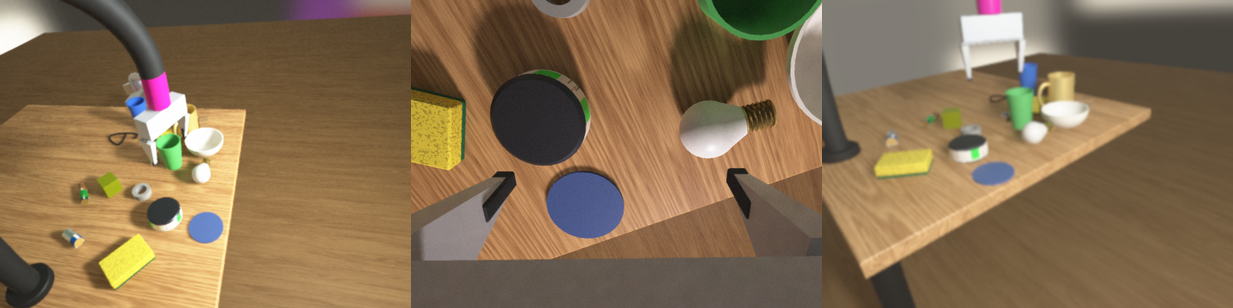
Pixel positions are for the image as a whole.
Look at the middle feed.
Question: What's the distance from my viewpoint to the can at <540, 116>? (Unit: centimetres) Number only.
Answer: 27.5

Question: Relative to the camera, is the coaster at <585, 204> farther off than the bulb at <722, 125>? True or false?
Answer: True

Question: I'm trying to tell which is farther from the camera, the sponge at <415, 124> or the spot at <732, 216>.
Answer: spot at <732, 216>

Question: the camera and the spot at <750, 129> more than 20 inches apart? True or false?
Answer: False

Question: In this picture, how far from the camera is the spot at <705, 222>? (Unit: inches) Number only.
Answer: 50.9

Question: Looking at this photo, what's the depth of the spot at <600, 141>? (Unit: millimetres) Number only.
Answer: 316

